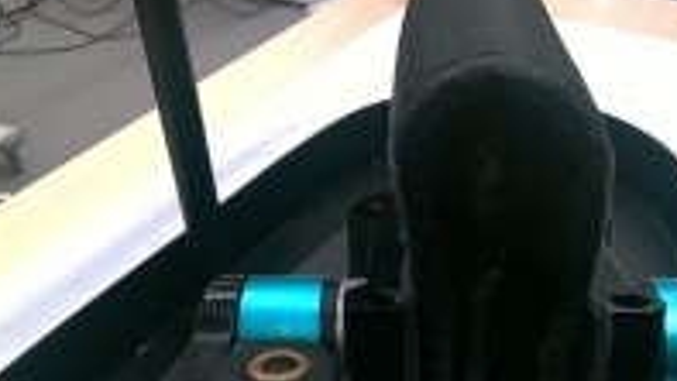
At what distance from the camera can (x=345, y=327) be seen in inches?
3.34

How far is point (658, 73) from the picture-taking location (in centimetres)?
38.7

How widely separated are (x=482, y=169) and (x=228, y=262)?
199 mm

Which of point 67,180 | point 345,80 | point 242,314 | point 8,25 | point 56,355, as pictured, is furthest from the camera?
point 8,25

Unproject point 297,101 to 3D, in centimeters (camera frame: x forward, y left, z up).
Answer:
(39.4, 2.0, 4.5)

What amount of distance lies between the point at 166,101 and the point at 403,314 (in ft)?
0.511

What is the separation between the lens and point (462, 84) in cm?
6.9

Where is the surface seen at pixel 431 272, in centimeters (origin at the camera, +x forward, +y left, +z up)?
(7.5, -1.0, -0.8)

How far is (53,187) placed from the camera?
1.239 feet

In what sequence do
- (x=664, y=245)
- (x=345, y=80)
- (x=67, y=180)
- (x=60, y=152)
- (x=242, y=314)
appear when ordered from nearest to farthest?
(x=242, y=314), (x=664, y=245), (x=67, y=180), (x=345, y=80), (x=60, y=152)

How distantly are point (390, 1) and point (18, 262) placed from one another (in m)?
0.318

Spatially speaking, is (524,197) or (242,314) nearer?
(524,197)

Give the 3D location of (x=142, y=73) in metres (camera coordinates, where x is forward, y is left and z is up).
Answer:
(1.889, 0.469, 0.280)

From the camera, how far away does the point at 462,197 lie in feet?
0.233

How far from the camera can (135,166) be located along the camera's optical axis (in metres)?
0.382

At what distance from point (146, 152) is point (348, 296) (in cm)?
32.1

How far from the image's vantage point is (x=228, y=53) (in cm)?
199.6

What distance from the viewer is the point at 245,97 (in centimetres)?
43.1

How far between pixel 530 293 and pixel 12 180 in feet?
5.312

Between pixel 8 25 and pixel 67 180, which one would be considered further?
pixel 8 25

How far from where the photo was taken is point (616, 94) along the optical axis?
372 millimetres

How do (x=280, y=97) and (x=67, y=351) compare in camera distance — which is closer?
(x=67, y=351)

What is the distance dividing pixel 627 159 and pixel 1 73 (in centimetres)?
193.3
